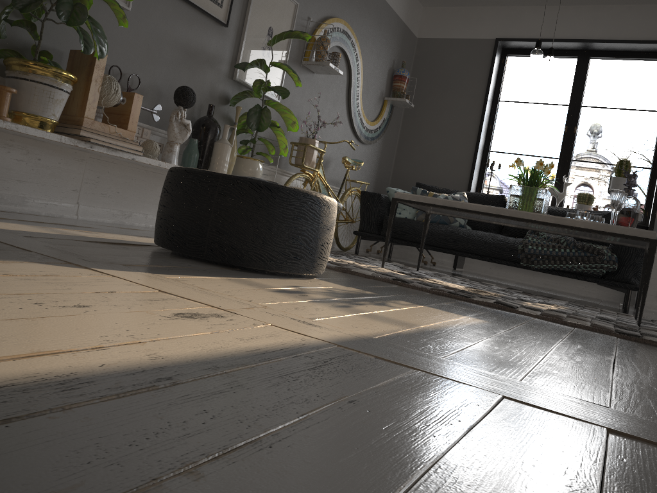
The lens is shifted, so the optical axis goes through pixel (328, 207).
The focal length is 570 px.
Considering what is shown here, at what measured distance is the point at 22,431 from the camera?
493mm

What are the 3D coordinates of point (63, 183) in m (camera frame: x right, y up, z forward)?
(-1.37, 0.13, 2.94)

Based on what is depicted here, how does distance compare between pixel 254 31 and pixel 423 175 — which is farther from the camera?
pixel 423 175

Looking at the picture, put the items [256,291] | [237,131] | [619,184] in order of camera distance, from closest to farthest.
[256,291], [237,131], [619,184]

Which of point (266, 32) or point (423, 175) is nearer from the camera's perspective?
point (266, 32)

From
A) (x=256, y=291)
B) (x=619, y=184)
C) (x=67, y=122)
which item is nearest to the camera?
(x=256, y=291)

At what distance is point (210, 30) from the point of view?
370 centimetres

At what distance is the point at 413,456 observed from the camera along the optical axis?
23.7 inches

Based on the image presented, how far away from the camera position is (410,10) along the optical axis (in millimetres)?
6501

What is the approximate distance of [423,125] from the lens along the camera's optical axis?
21.8ft

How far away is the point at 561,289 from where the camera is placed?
6.00m

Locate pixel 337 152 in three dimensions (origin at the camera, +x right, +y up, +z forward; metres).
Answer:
(0.09, 0.54, 5.50)

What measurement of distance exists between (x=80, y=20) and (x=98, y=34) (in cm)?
28

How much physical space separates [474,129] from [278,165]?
2716mm

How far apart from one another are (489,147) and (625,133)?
31605 mm

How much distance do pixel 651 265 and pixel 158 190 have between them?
2.79 m

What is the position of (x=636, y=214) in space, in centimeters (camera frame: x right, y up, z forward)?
(185, -4, 340)

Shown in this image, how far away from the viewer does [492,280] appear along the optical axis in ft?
17.8

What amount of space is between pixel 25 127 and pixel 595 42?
548 cm

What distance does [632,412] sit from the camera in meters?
1.02

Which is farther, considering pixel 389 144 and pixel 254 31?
pixel 389 144

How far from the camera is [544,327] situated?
213 centimetres

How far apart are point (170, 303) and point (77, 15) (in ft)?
5.55
